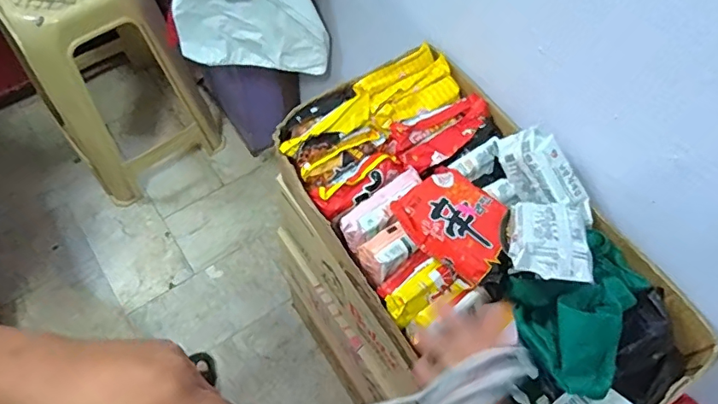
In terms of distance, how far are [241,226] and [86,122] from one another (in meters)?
0.46

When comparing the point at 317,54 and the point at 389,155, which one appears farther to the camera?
the point at 317,54

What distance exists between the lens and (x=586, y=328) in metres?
0.50

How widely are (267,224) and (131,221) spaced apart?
1.227ft

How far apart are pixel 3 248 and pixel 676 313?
152.0cm

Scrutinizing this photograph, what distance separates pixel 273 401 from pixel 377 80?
33.57 inches

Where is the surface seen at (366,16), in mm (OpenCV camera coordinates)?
(14, -334, 901)

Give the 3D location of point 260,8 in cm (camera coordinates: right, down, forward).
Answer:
(-18.3, -36.0, 92.9)

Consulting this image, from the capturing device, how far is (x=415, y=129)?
2.254 ft

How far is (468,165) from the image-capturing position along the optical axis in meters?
0.68

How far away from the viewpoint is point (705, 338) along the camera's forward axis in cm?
56.2

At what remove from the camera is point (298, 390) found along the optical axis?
1214mm

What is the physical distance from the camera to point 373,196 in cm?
64.5

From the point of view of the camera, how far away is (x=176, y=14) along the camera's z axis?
3.152 feet

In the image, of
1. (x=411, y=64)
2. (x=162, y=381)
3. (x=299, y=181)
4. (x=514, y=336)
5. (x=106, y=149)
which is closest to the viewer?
(x=162, y=381)

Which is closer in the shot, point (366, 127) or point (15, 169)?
point (366, 127)

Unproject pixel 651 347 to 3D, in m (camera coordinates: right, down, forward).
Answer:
(0.314, 0.156, 0.546)

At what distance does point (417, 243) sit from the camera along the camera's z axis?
58.5 cm

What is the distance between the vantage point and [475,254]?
57.2 centimetres

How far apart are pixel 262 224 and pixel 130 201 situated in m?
0.38

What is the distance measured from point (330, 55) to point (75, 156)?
85.6cm

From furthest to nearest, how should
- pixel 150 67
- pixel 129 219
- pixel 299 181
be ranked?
pixel 150 67
pixel 129 219
pixel 299 181

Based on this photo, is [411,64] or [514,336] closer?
[514,336]
